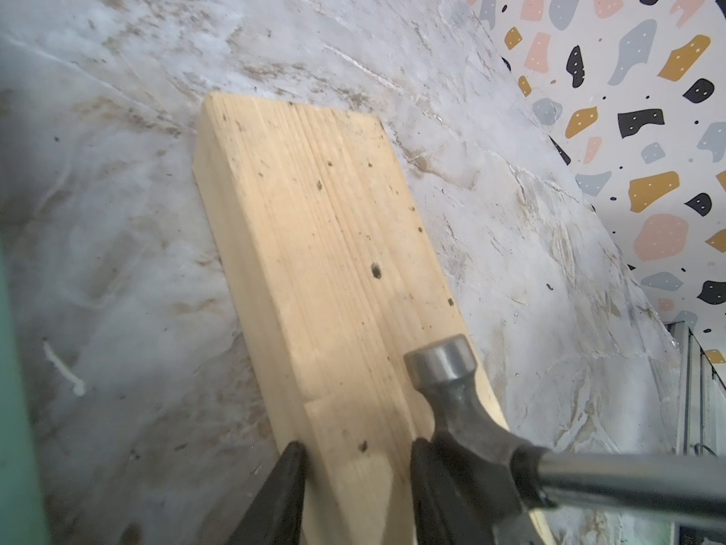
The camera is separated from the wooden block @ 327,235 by 10.9 cm.
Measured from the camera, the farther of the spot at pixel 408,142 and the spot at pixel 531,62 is the spot at pixel 531,62.
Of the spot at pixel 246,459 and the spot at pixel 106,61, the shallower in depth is the spot at pixel 246,459.
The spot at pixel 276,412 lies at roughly 10.2 cm from the camera.
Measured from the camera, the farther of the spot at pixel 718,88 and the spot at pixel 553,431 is the spot at pixel 718,88.
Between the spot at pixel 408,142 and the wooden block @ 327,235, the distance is 14.4 cm.
